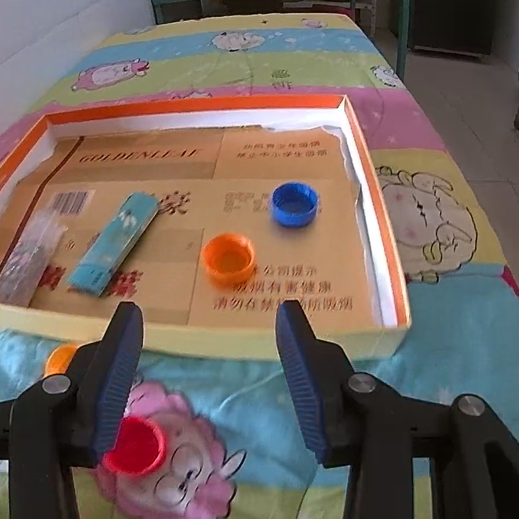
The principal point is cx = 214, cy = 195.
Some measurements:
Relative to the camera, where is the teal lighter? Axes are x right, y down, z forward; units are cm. (-6.3, 1.9, 23.6)
